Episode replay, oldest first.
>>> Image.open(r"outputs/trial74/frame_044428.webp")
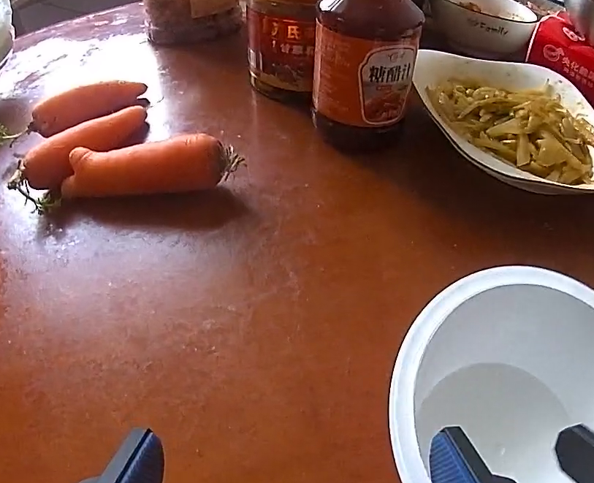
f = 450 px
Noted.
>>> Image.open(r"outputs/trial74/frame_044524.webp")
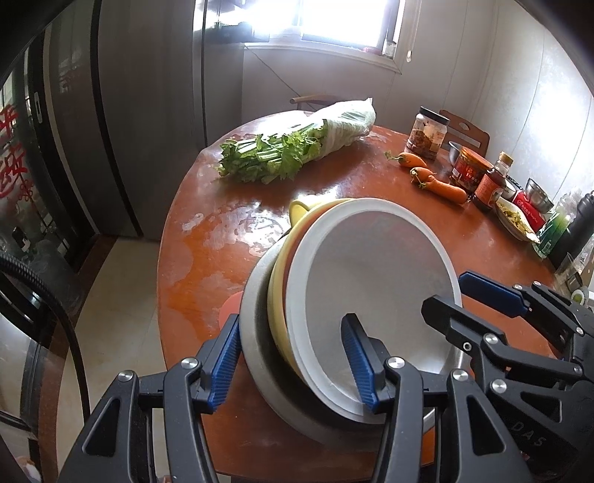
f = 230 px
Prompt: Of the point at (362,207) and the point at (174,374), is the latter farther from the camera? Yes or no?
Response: No

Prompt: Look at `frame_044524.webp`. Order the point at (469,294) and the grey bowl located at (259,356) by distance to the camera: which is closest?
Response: The grey bowl located at (259,356)

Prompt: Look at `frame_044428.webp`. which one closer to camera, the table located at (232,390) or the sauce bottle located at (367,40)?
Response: The table

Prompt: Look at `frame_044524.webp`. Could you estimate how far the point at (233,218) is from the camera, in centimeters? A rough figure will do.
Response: Approximately 26 centimeters

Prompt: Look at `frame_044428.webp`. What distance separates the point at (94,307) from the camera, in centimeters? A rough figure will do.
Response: Approximately 20 centimeters

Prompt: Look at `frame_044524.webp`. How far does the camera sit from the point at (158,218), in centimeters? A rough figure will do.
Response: Approximately 100 centimeters

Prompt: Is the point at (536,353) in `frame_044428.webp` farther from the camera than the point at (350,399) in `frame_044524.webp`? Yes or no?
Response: Yes

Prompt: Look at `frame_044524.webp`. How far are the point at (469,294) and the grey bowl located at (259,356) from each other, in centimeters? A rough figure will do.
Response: Approximately 15 centimeters

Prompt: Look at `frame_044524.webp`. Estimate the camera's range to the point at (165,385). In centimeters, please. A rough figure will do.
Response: Approximately 6 centimeters

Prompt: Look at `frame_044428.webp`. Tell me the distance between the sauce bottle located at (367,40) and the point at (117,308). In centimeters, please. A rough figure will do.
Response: Approximately 19 centimeters

